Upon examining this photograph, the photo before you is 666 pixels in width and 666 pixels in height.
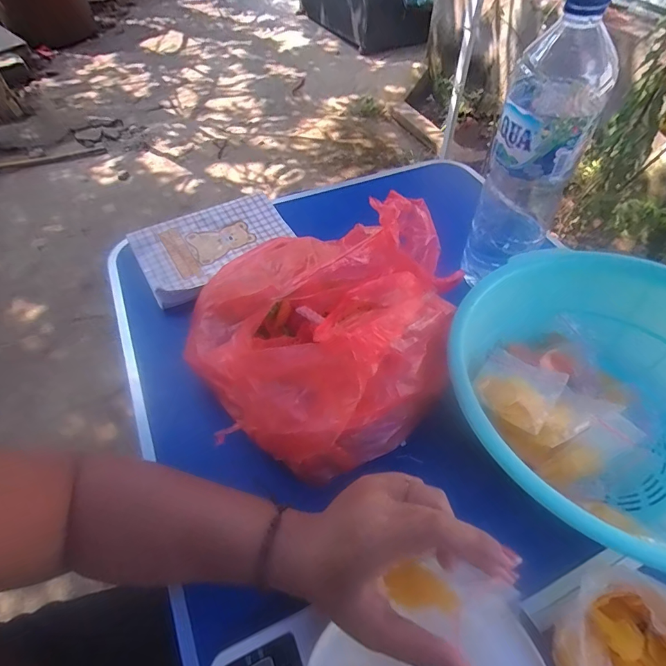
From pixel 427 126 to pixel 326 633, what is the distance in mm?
2089

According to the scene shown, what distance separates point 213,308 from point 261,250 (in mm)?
117

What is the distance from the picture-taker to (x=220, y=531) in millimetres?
290

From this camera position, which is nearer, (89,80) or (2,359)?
(2,359)

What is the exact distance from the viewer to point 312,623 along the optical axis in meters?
0.300

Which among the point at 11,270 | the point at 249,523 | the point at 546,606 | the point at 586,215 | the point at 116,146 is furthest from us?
the point at 116,146

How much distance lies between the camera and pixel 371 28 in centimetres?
234.1

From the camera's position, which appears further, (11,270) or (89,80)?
(89,80)

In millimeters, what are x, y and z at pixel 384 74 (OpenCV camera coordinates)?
(296, -1481, 2350)

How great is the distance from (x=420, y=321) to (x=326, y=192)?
1.220ft

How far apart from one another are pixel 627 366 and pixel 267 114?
7.106ft

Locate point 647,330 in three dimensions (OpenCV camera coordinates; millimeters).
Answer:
(342, -3, 446)

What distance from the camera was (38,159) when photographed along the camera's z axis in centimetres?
184.2

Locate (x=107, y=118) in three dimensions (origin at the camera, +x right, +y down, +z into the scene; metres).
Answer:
(-1.100, -1.047, 2.004)

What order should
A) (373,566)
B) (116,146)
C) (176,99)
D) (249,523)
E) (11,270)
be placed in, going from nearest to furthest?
(373,566), (249,523), (11,270), (116,146), (176,99)

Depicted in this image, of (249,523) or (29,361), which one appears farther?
(29,361)

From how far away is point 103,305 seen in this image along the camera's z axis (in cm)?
136.5

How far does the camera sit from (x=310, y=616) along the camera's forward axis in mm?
302

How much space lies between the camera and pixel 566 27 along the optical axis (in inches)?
13.12

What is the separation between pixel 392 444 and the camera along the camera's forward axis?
0.380m

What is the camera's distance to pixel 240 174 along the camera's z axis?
1852mm

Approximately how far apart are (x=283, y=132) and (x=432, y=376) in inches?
78.61

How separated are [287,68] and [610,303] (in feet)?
8.272
